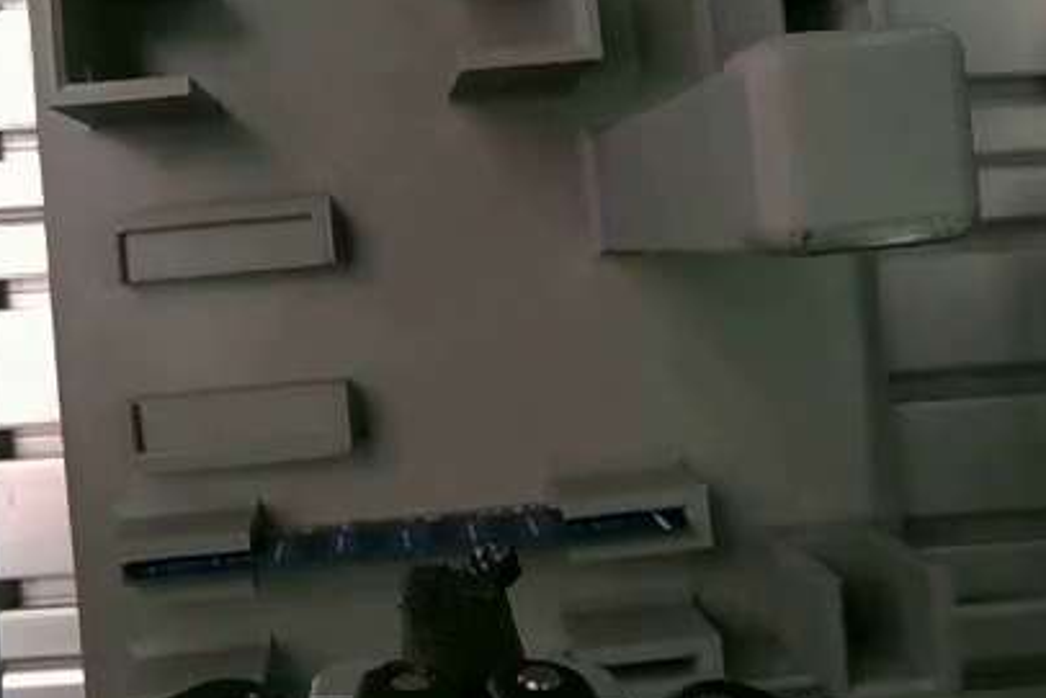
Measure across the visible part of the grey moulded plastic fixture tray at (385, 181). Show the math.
Physical size ~ 21.6 cm
Edge pixels: (55, 321), (871, 294)
Apparent size = sqrt((871 - 55)**2 + (321 - 294)**2) = 816 px
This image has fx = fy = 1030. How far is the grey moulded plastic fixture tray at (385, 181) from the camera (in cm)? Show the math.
Depth = focal length * physical size / apparent size = 1030 * 21.6 / 816 = 27.3 cm
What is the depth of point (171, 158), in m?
0.266
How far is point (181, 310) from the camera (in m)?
0.265
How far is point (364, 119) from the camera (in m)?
0.267
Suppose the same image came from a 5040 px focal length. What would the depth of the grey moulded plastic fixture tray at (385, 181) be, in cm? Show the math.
Depth = focal length * physical size / apparent size = 5040 * 21.6 / 816 = 133.4 cm
